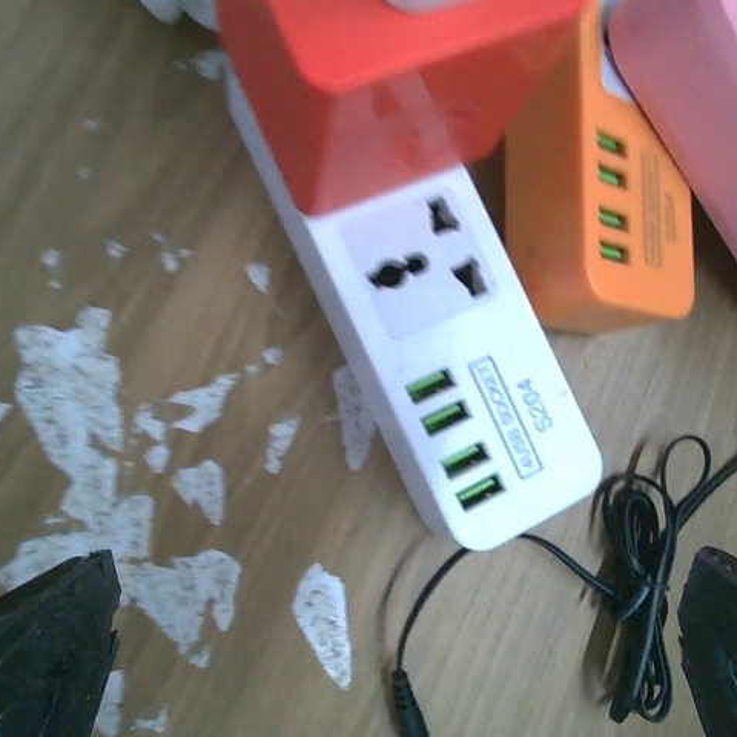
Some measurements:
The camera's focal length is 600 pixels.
### camera frame (x right, y down, z forward): where is the red cube socket relative to the fingertip point, in centimetres?
(-0.4, -8.4, 1.2)

### Relative to the point where the closed fingertips meet, find the position of the white power strip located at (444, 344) along the camera axes x right, y down, z forward. Give the answer in centimetres.
(1.3, -4.2, 6.6)

